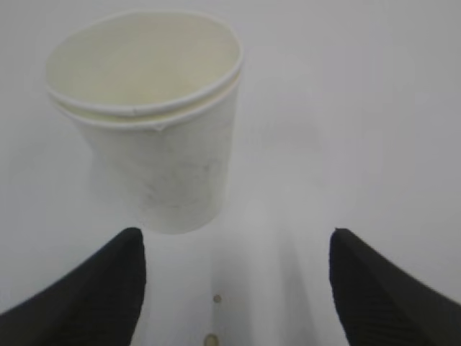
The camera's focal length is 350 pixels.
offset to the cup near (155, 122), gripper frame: left by 0.03 metres / up by 0.04 metres / forward by 0.02 metres
